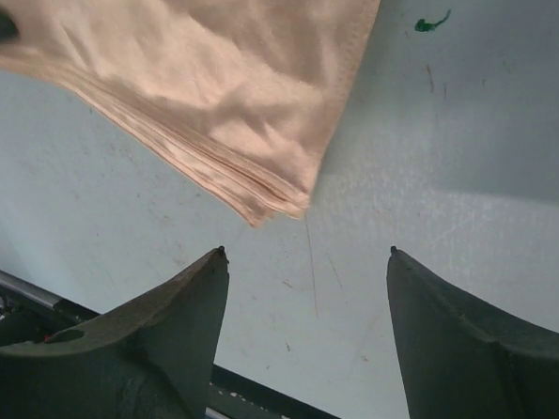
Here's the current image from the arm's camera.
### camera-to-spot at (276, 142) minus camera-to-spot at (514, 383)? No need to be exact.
Compared with the spot at (514, 383), the spot at (276, 142) is farther from the lens by 14 centimetres.

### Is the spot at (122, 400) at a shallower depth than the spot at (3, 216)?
Yes.

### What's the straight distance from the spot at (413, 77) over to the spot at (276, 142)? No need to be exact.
The straight-line distance between the spot at (413, 77) and the spot at (276, 142) is 7 centimetres.

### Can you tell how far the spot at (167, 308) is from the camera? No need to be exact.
The depth of the spot at (167, 308) is 9 centimetres.

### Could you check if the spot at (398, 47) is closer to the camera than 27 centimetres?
Yes.

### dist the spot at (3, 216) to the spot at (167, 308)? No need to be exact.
Between the spot at (3, 216) and the spot at (167, 308), the distance is 45 centimetres.

